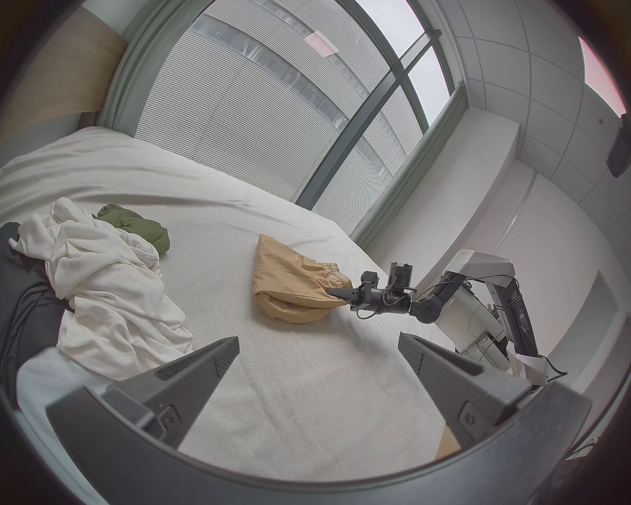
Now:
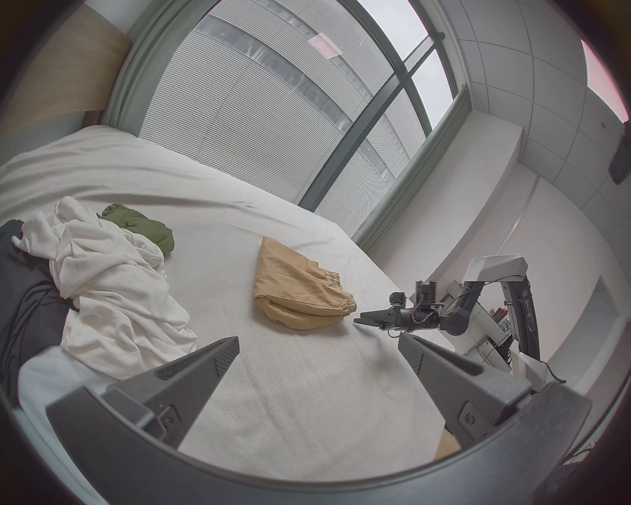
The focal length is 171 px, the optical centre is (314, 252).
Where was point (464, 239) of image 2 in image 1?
[462, 236]
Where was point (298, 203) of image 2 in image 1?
[295, 201]
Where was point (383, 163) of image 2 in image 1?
[380, 160]
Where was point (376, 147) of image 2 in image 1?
[373, 144]
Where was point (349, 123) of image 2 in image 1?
[346, 121]
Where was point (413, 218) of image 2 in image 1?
[410, 215]
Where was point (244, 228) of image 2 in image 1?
[240, 227]
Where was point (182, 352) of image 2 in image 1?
[179, 352]
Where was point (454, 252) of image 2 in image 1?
[452, 249]
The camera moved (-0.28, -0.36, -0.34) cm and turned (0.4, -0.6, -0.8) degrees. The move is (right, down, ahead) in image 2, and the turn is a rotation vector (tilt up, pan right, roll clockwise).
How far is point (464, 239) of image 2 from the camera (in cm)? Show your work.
Match in image 1: (462, 236)
Lens distortion: too large to triangulate
Estimated depth ≈ 156.9 cm
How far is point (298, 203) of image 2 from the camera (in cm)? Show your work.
Match in image 1: (295, 201)
Lens distortion: small
With the camera's turn undone = (295, 201) rotated by (-0.4, 0.6, 0.8) degrees = (298, 202)
Disparity in y = 202 - 203 = -1 px, too small to triangulate
Estimated depth ≈ 148.7 cm
